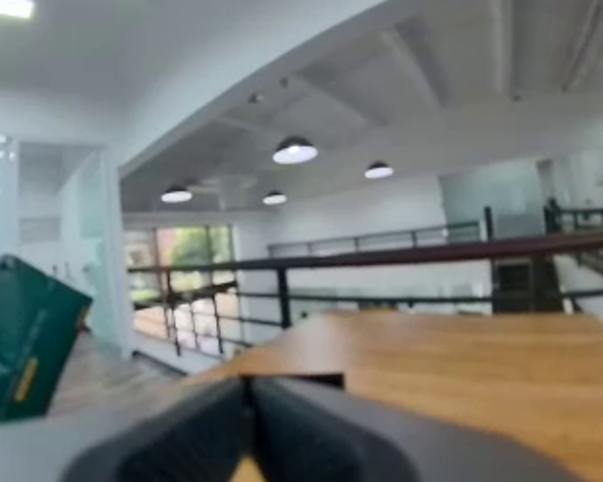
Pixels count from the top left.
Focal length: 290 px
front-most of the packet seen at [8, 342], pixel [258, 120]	the packet seen at [8, 342]
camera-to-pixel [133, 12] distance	226 centimetres
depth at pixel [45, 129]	221 centimetres
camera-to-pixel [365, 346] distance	86 centimetres
